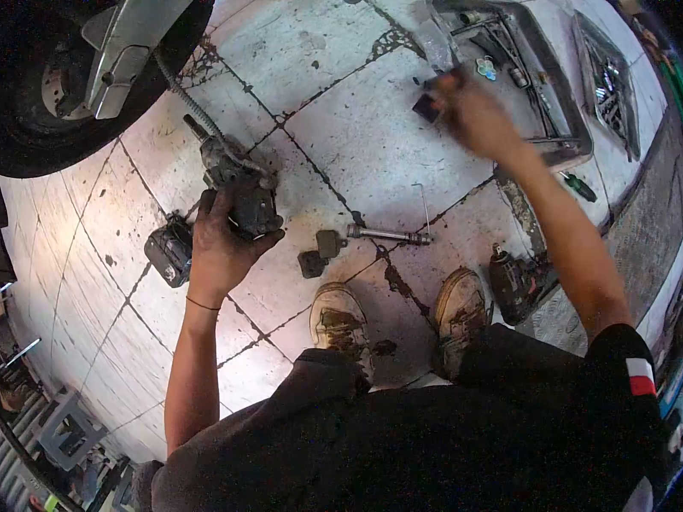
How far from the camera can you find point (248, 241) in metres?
0.32

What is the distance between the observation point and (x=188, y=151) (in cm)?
42.3

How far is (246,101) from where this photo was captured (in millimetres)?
399

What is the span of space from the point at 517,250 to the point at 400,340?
0.31 metres

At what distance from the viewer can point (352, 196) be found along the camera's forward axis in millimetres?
447

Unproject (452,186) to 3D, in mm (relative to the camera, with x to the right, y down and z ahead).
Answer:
(200, -126, 431)

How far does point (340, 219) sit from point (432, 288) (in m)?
0.22

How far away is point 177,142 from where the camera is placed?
41.8cm

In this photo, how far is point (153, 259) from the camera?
0.41 m

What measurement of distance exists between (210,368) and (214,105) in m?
0.46

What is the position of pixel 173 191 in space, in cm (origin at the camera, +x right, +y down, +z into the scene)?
(-34.3, -13.7, 44.7)

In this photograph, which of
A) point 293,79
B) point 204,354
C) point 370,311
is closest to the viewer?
point 204,354

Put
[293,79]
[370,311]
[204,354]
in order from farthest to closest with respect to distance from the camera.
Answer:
[370,311]
[293,79]
[204,354]

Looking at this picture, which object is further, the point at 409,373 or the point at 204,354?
the point at 409,373

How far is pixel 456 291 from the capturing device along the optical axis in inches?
16.34

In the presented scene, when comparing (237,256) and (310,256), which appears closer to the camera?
(237,256)

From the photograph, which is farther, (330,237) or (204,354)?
(330,237)

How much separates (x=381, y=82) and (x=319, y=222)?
0.922 ft

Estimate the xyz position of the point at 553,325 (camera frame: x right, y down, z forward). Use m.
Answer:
(0.520, 0.162, 0.468)

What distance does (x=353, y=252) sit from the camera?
1.547ft

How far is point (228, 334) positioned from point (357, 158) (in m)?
0.46

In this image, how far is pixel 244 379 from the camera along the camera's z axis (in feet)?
1.86

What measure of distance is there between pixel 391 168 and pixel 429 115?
12.5cm
